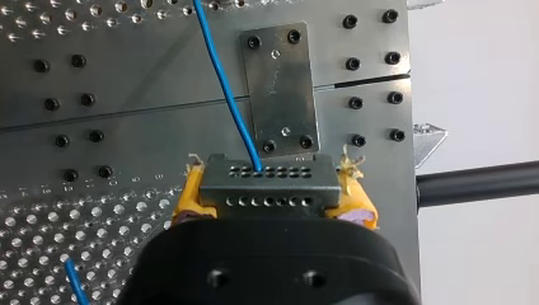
With the gripper opened to 2.6 centimeters, will the bolted metal plate at x=276, y=46 fit between the fingers?
No.
distance camera the bolted metal plate at x=276, y=46
Roughly 29.2 centimeters.
How long do you think the bolted metal plate at x=276, y=46 is?
Roughly 9.9 centimeters.
